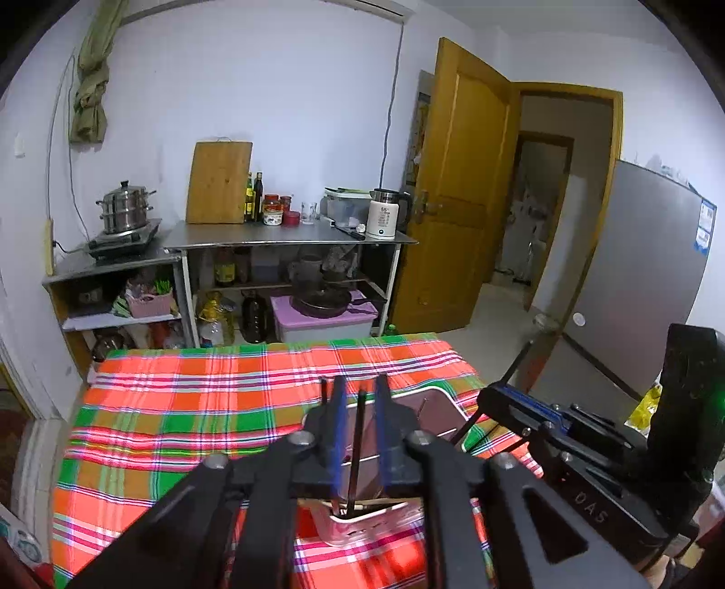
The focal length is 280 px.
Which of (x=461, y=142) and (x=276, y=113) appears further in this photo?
(x=461, y=142)

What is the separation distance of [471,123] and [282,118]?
1.08 metres

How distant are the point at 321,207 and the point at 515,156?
2.70 m

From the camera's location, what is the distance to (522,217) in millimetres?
3190

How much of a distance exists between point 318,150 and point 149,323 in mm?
1298

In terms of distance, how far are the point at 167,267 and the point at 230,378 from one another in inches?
33.40

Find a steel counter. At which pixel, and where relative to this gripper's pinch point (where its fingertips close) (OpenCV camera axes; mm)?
[290, 236], offset (-301, -368, 1057)

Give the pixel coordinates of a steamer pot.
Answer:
[124, 213]

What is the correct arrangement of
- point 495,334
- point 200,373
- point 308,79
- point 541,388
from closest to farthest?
point 200,373, point 541,388, point 308,79, point 495,334

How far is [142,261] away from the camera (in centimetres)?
81.5

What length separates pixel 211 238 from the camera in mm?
1023

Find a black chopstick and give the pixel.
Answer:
(356, 453)

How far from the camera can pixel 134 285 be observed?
35.73 inches

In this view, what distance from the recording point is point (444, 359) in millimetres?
563

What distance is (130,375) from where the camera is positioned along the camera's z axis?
367 millimetres

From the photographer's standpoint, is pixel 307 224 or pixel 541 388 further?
pixel 307 224

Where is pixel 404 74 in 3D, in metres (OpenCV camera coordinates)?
(0.296, -1.505, 1.271)

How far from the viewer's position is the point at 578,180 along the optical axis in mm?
1886

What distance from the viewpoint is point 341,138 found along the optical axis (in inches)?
54.35

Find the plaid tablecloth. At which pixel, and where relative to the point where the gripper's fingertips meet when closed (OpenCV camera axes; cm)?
(181, 408), offset (-27.0, 11.4, 21.5)

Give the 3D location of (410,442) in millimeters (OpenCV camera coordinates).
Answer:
(16, 39, 75)

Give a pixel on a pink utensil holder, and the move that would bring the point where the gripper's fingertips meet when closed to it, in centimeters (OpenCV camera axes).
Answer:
(363,530), offset (0.5, 19.2, 9.2)
